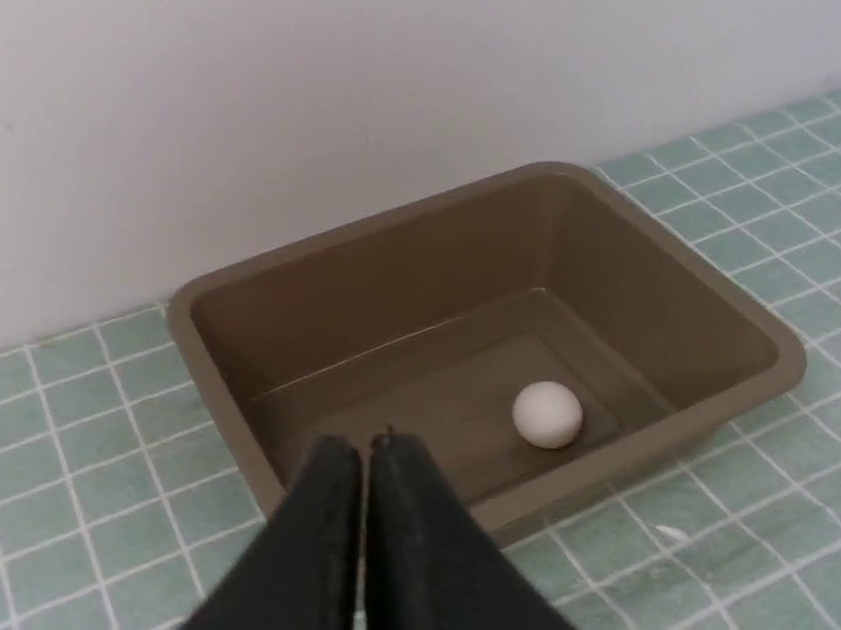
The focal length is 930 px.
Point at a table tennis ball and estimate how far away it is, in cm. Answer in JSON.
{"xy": [547, 407], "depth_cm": 54.6}
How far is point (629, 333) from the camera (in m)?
0.607
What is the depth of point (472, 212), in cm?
60.1
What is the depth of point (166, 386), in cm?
59.9
